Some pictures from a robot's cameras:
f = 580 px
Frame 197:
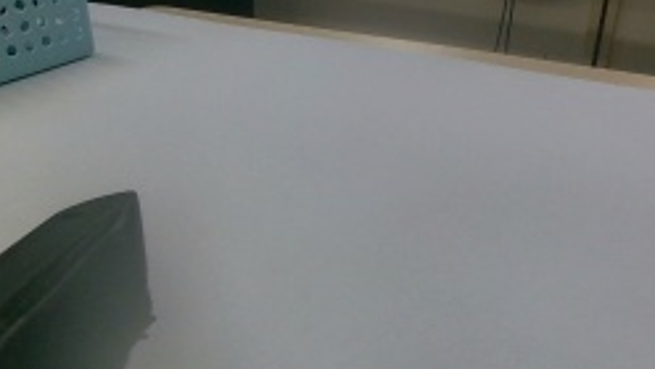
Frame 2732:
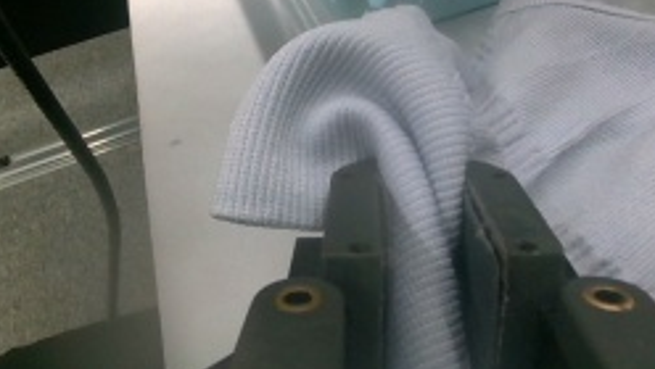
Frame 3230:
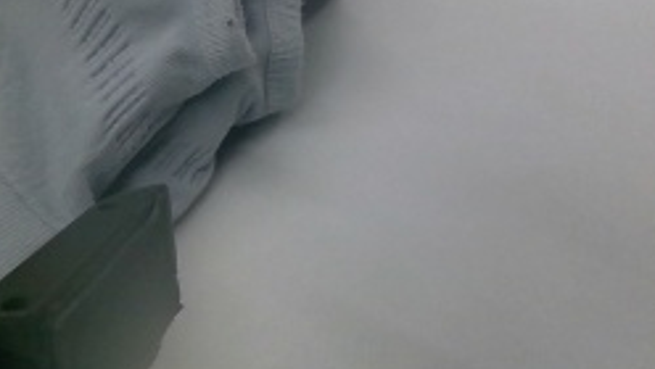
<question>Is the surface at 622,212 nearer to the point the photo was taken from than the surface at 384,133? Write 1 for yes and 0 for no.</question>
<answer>1</answer>
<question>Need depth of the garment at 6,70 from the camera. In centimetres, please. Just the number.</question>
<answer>19.4</answer>
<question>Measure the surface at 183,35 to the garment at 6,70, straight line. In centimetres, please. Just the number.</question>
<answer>6.3</answer>
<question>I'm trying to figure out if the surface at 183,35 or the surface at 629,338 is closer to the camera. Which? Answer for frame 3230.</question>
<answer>surface at 629,338</answer>
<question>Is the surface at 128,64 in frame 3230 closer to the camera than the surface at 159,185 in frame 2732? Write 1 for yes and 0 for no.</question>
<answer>1</answer>
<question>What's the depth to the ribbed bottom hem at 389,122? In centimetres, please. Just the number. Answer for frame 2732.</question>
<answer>11.4</answer>
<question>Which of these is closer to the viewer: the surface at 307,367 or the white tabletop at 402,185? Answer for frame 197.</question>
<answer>surface at 307,367</answer>
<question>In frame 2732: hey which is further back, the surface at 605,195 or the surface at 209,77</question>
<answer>surface at 209,77</answer>
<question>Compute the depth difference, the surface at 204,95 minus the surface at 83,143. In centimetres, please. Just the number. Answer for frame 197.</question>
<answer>6.6</answer>
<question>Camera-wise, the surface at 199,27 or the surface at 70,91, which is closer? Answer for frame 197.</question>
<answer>surface at 70,91</answer>
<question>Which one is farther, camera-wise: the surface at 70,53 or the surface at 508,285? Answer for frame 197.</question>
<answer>surface at 70,53</answer>
